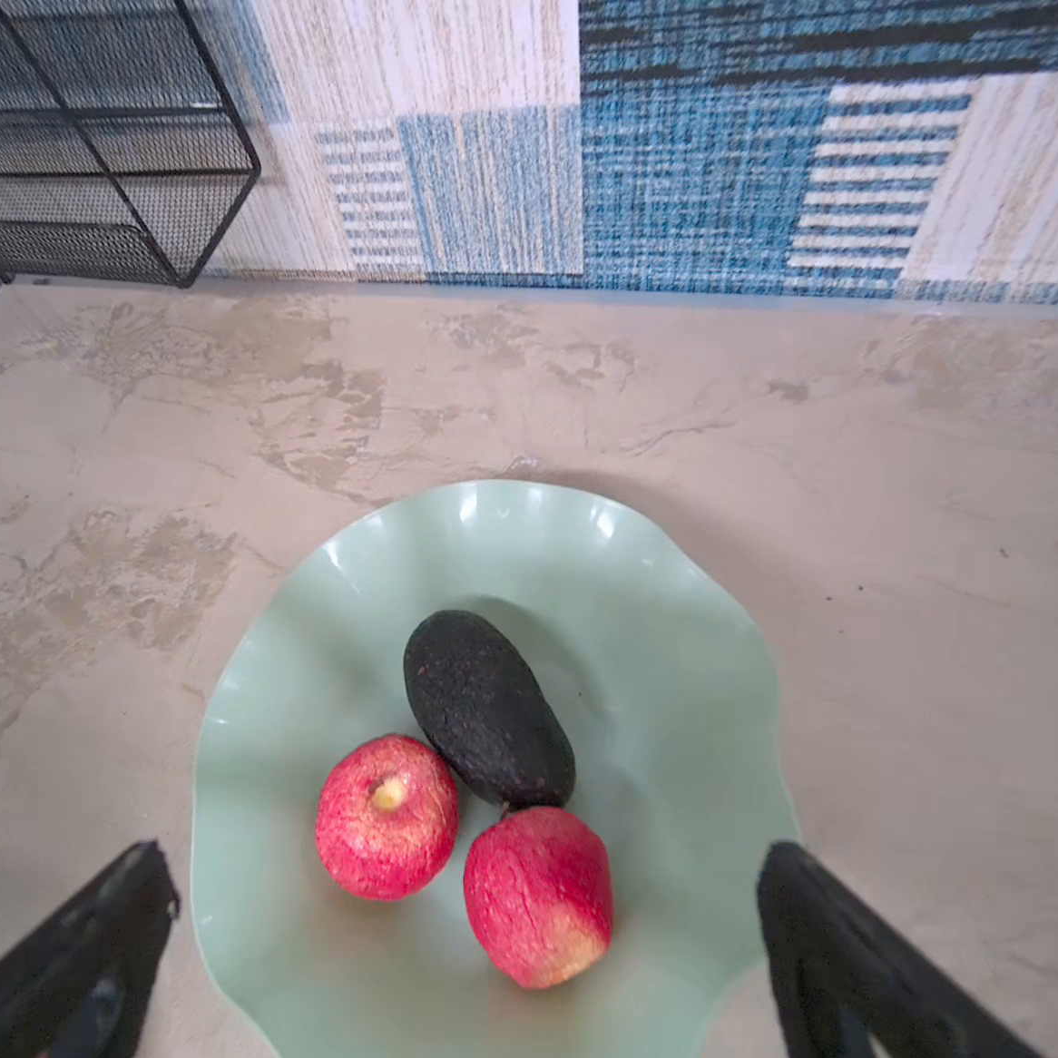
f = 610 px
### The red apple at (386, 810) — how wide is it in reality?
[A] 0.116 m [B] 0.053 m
B

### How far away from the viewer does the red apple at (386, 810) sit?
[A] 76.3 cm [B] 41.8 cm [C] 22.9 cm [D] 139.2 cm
C

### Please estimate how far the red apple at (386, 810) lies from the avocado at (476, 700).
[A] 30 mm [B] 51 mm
B

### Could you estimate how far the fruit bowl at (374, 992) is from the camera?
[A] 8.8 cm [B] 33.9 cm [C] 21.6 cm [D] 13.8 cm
C

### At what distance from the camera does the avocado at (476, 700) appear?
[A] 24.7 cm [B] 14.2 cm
A

